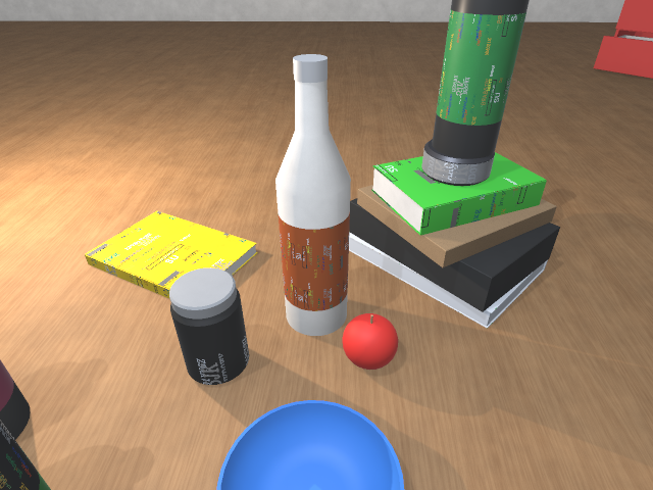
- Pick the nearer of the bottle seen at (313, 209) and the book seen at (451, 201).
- The bottle is in front.
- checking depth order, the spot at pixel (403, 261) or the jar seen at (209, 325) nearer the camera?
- The jar seen at (209, 325) is closer.
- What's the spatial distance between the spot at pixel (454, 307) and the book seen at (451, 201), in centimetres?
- 14 cm or so.
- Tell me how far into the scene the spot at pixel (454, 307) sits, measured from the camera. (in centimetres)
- Depth: 55 cm.
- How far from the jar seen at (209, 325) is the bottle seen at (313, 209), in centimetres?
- It comes to 15 cm.
